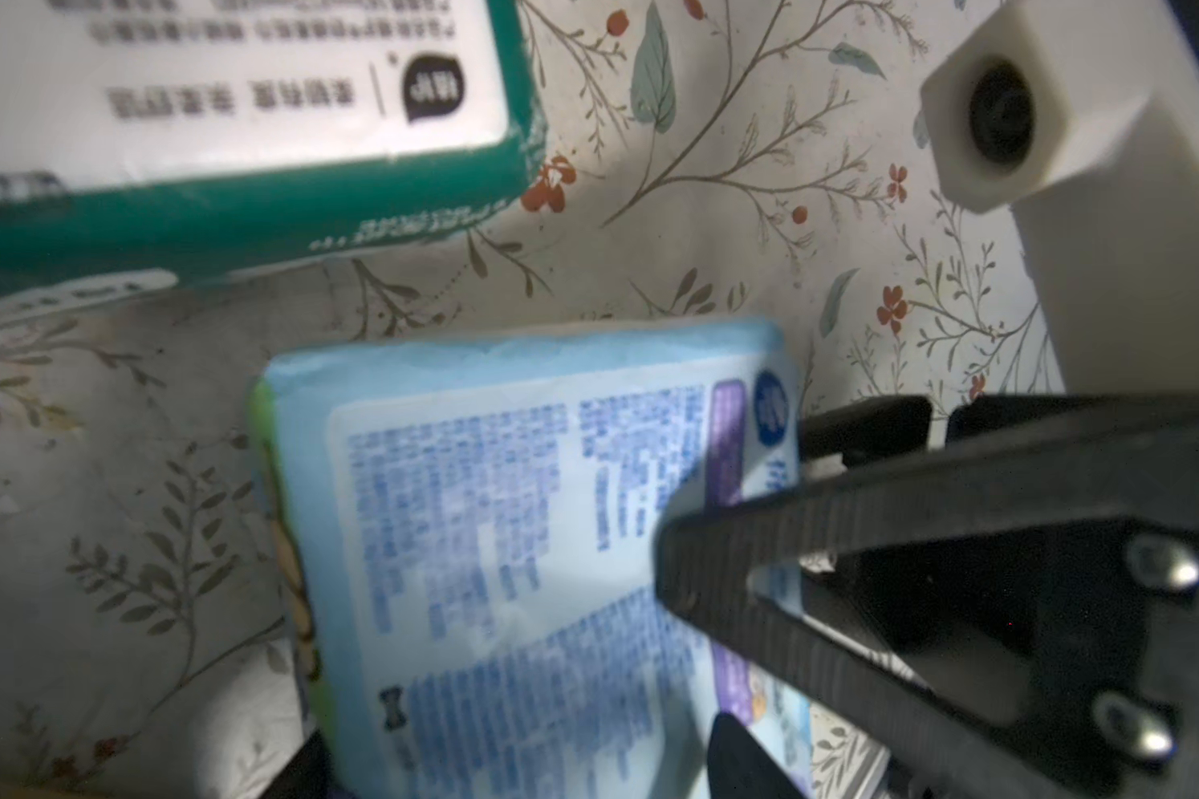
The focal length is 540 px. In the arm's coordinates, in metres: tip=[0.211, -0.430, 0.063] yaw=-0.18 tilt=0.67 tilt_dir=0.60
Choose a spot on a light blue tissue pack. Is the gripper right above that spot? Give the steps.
Light blue tissue pack: at (481, 472)
Going straight down, the gripper lands at: (527, 741)
Offset right in the picture: about -0.015 m
Offset up in the picture: about 0.046 m
Picture right, in the arm's axes = (cos(yaw), sin(yaw)) = (cos(-0.18), sin(-0.18)) = (0.984, -0.179)
Picture up, in the arm's axes = (-sin(yaw), cos(yaw)) = (0.179, 0.984)
Move = offset right * picture right + offset up * picture up = -0.015 * (0.984, -0.179) + 0.046 * (0.179, 0.984) = (-0.007, 0.048) m
Target = tip + move = (0.211, -0.430) + (-0.007, 0.048) = (0.204, -0.382) m
Distance to move = sqrt((-0.007)^2 + 0.048^2) = 0.049 m
Lined up (within 0.02 m)? 0.049 >= 0.02, so no
